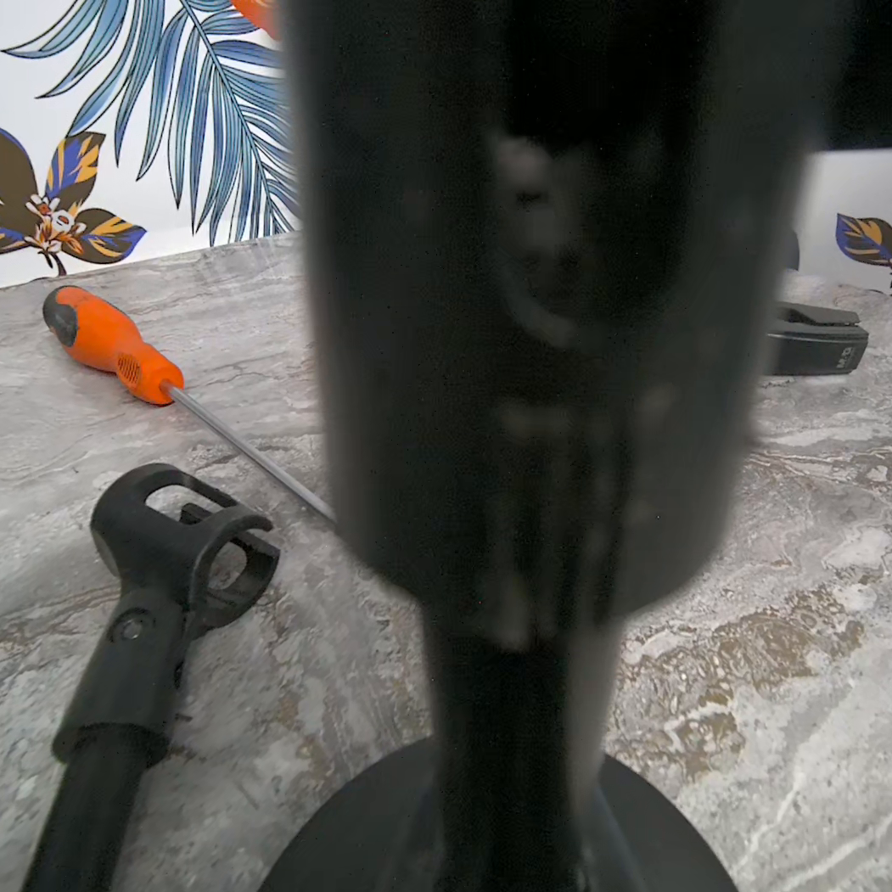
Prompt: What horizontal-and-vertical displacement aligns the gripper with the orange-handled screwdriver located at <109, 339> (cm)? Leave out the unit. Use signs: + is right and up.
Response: -20.2, 1.8

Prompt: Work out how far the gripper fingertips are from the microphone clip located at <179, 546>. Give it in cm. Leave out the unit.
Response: 12.6

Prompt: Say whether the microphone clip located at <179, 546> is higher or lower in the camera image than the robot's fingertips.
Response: higher

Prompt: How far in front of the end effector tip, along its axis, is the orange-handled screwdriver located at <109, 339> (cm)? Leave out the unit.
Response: 22.2

